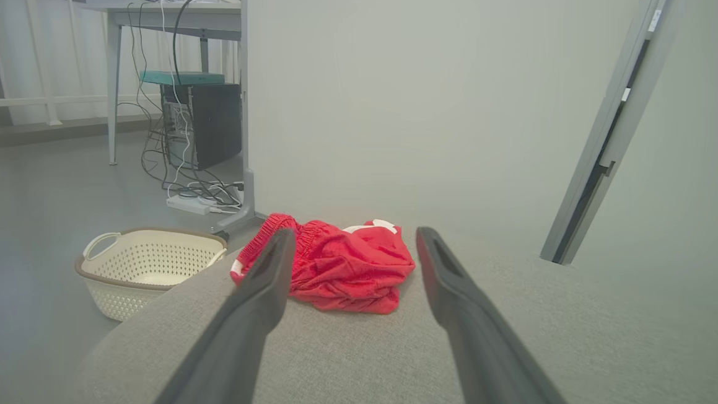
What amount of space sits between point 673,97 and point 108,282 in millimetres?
1219

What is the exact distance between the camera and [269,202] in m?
1.099

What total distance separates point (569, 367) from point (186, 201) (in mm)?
1553

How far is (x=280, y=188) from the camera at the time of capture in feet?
3.467

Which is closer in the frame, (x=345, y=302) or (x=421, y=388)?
(x=421, y=388)

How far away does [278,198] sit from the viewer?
1075mm

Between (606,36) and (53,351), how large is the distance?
1.295 meters

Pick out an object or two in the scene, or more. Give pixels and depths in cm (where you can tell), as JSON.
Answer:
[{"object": "black PC tower", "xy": [209, 124]}, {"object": "cushion", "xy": [585, 351], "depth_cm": 27.9}]

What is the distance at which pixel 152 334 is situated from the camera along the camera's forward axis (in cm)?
25.7

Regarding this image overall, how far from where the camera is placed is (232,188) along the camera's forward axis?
5.388ft

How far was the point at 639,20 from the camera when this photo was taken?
0.555 meters

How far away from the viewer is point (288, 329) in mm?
268

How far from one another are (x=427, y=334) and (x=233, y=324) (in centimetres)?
24.9

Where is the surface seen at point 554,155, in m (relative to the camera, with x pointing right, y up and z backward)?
(0.436, 0.104, -0.668)

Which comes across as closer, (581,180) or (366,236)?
(366,236)

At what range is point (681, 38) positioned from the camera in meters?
0.536

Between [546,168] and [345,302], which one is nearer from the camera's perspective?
[345,302]

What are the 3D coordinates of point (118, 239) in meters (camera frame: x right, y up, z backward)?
(-0.660, -0.103, -0.812)
